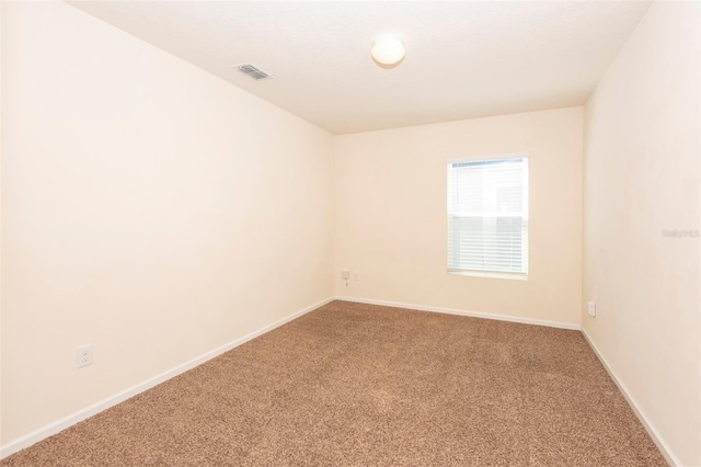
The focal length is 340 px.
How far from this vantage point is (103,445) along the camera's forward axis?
1.79 m

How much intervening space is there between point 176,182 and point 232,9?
4.18 ft

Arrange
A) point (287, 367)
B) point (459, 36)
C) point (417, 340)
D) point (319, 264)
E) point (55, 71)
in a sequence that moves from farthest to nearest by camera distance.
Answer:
point (319, 264) > point (417, 340) > point (287, 367) > point (459, 36) > point (55, 71)

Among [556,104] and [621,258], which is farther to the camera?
[556,104]

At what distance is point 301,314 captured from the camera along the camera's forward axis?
163 inches

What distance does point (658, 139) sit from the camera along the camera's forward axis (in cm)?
178

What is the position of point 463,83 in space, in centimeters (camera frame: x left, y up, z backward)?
(-100, 132, -299)

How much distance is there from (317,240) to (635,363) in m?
3.33

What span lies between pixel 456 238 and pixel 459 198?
496mm

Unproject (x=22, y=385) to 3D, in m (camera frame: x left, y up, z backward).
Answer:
(1.71, -0.79, -1.76)

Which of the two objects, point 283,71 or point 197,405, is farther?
point 283,71

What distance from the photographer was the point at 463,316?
13.6 feet

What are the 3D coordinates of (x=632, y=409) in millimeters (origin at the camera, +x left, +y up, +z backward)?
(-1716, -1070, -2057)

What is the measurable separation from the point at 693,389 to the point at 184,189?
10.4 feet

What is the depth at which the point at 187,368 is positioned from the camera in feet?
8.79

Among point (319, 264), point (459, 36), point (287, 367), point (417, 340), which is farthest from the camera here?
point (319, 264)

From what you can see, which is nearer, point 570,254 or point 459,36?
point 459,36

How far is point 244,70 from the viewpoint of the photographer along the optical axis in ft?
9.03

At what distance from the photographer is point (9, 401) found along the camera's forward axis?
1.71 metres

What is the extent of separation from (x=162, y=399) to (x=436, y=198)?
346 centimetres

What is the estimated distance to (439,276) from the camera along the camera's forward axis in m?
4.30

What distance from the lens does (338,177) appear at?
487cm

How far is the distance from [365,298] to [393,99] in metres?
2.66
